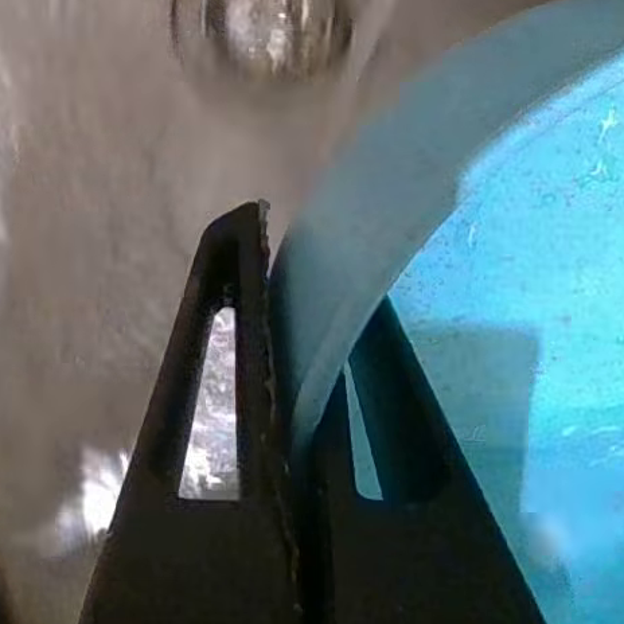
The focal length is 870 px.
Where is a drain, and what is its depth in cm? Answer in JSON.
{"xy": [258, 11], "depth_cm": 46.6}
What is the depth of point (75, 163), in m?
0.447
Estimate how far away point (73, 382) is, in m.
0.425
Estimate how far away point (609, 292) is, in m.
0.156
